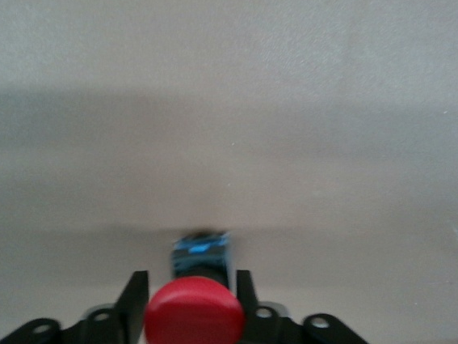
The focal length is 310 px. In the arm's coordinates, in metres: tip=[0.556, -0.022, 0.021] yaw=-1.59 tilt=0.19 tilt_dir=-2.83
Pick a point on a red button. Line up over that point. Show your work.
Red button: at (195, 319)
Going straight down, the gripper lands at: (192, 288)
Error right in the picture ≈ 0.001 m
Error up in the picture ≈ 0.013 m, after correcting for the viewing angle (in raw pixels, the point is below the landing spot)
Picture right, in the arm's axes = (cos(yaw), sin(yaw)) = (cos(-1.59), sin(-1.59)) = (-0.019, -1.000)
Picture up, in the arm's axes = (-sin(yaw), cos(yaw)) = (1.000, -0.019)
Move = error right * picture right + error up * picture up = 0.001 * (-0.019, -1.000) + 0.013 * (1.000, -0.019) = (0.013, -0.001) m
Goal = tip + move = (0.556, -0.022) + (0.013, -0.001) = (0.569, -0.023) m
Length of the move = sqrt(0.013^2 + (-0.001)^2) = 0.013 m
Already lined up (within 0.02 m)? 0.013 < 0.02, so yes
